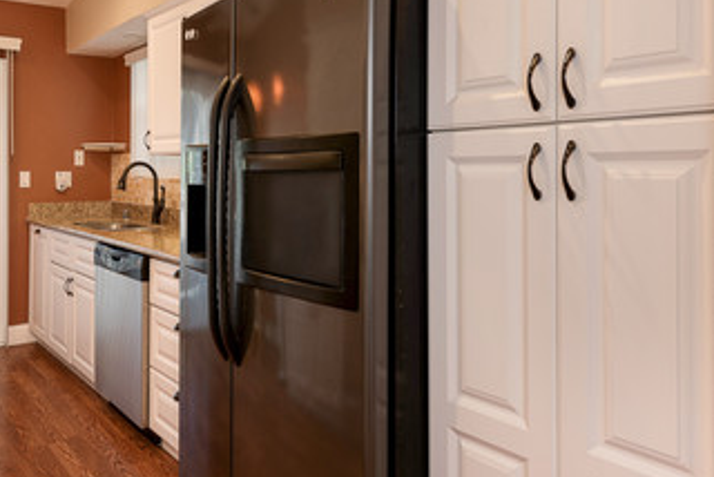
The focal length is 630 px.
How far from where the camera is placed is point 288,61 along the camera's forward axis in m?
1.62

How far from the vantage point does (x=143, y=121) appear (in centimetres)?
426

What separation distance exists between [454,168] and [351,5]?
0.44 meters

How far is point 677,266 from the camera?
1170 mm

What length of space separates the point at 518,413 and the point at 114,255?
2.30m

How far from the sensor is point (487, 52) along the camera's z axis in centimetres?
141

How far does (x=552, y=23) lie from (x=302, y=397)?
1023 millimetres

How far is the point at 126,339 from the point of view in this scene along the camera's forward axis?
9.86 ft

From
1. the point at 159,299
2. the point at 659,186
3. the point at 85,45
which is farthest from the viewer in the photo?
the point at 85,45

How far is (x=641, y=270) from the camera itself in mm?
1210

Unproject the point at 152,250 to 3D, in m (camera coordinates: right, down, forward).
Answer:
(-0.93, 0.06, 2.74)

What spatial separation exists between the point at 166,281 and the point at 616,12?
81.2 inches

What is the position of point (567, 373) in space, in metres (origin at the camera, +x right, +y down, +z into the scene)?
(0.38, 0.25, 1.32)

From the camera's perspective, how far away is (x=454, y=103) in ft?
4.81

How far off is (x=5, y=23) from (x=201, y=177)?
10.2ft

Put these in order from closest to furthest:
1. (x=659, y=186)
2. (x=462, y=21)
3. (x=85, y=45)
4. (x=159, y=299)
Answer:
(x=659, y=186) → (x=462, y=21) → (x=159, y=299) → (x=85, y=45)

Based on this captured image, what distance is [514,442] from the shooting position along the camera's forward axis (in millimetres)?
1410

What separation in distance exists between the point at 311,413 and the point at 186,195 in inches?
35.2

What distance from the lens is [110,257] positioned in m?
3.11

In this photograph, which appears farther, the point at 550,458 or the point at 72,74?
the point at 72,74

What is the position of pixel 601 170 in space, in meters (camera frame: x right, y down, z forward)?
(0.42, -0.13, 1.26)

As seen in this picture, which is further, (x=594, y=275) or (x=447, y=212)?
(x=447, y=212)
